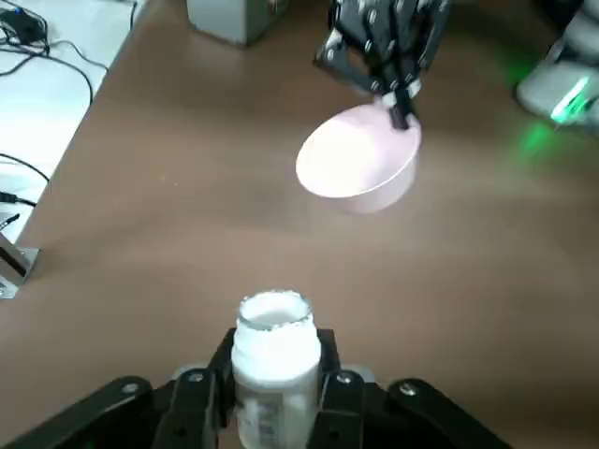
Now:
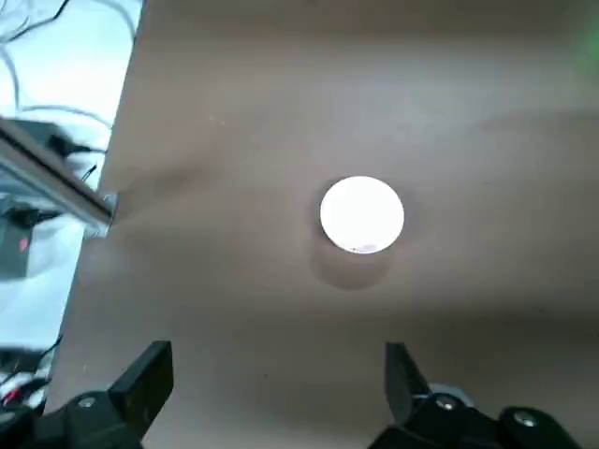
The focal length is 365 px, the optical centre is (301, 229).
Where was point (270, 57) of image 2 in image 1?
[231, 129]
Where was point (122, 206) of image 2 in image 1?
[39, 264]
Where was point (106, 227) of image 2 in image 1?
[16, 287]
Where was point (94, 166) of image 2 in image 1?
[19, 217]
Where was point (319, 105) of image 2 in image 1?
[278, 176]
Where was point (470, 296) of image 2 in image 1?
[435, 382]
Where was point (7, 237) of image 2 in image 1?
out of view
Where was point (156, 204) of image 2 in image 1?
[86, 264]
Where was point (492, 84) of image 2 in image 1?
[442, 171]
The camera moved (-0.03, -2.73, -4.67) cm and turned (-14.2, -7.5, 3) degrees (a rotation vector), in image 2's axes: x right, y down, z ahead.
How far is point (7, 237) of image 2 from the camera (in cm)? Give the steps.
In image 1: out of view, so can't triangulate
Estimated depth ≈ 53.6 cm
